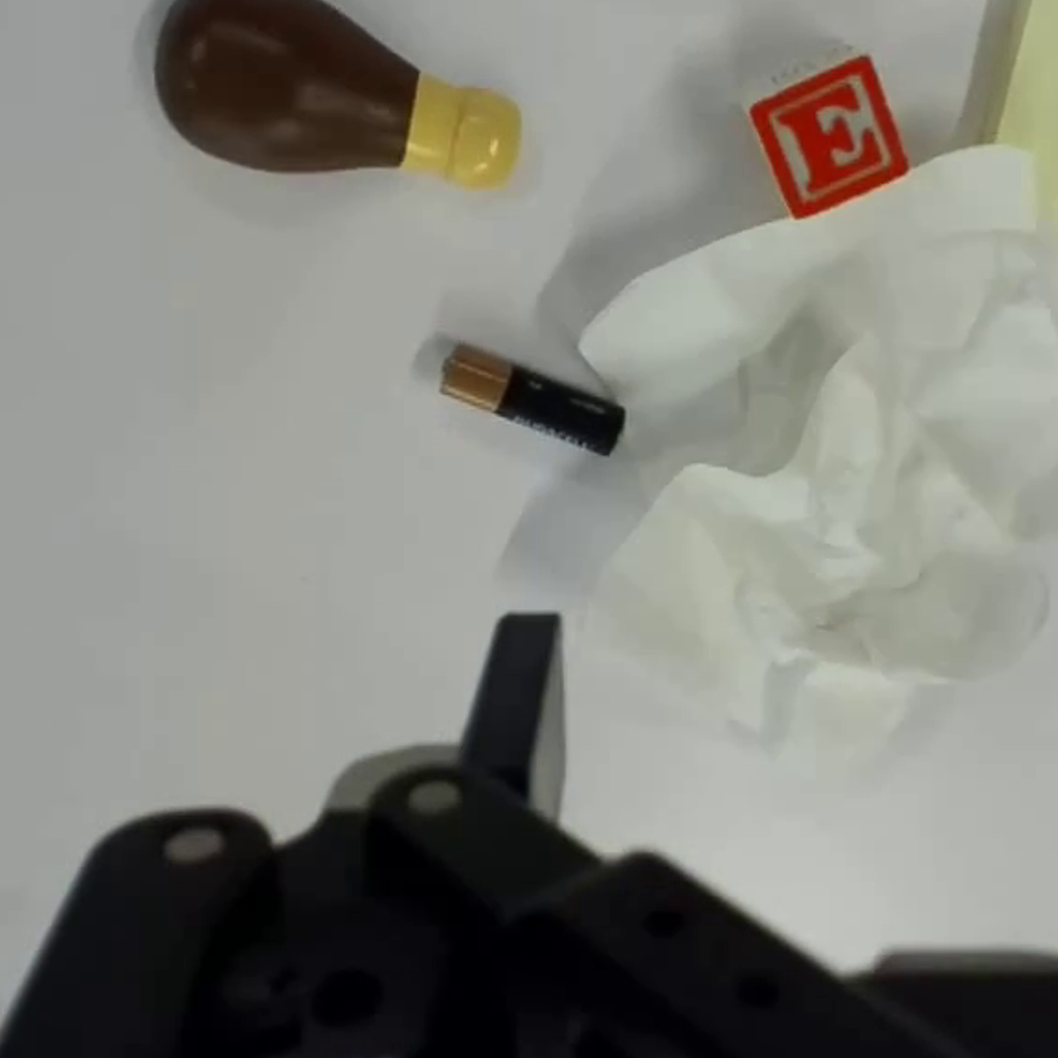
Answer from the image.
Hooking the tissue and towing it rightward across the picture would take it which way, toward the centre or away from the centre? away from the centre
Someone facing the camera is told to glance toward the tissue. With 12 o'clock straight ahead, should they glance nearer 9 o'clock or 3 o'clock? 9 o'clock
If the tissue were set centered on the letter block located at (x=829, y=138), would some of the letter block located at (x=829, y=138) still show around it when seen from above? no
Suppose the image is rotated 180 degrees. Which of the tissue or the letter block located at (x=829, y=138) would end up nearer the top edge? the tissue
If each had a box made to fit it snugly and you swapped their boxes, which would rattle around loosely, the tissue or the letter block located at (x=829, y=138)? the letter block
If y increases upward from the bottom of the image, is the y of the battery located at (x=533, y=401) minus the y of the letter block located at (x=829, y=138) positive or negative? negative
